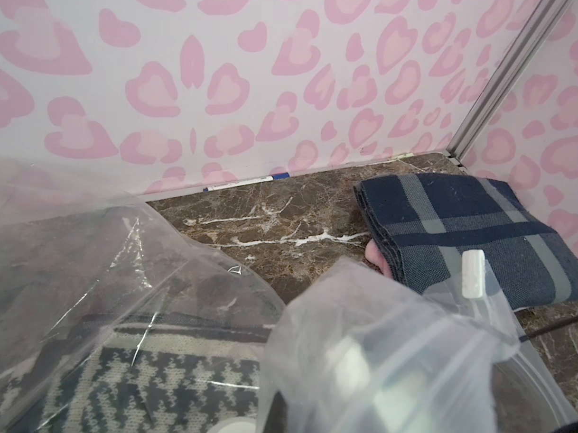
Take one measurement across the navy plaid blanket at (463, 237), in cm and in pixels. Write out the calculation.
Real size ≈ 29.6 cm
Edges: (365, 220), (576, 257)
Size in the image = √((576 − 365)² + (257 − 220)²) = 214 px
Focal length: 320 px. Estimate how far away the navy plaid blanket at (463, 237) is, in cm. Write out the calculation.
Depth = focal length × real size ÷ size in the image = 320 × 29.6 ÷ 214 = 44.3 cm
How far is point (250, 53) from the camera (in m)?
0.390
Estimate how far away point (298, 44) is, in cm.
41.0
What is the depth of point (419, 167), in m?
0.634
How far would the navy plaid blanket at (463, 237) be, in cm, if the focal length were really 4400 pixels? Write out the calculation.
Depth = focal length × real size ÷ size in the image = 4400 × 29.6 ÷ 214 = 608.6 cm
